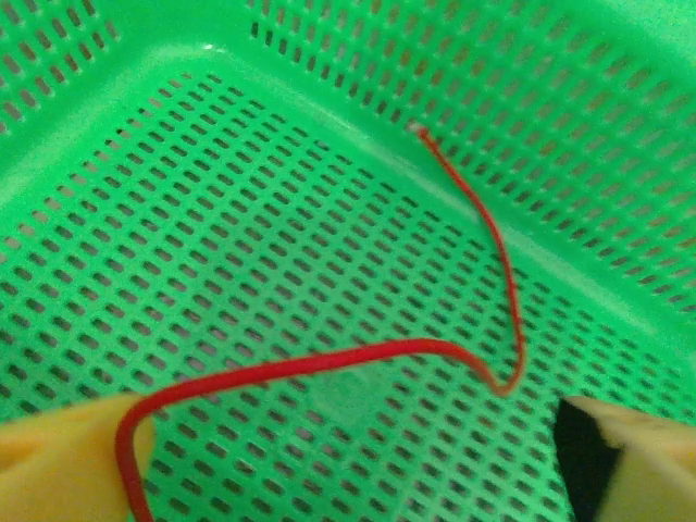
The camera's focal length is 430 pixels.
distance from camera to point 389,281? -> 7.0 in
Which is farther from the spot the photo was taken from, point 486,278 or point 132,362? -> point 486,278
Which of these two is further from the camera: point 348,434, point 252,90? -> point 252,90
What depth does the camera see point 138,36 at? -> 6.9 in
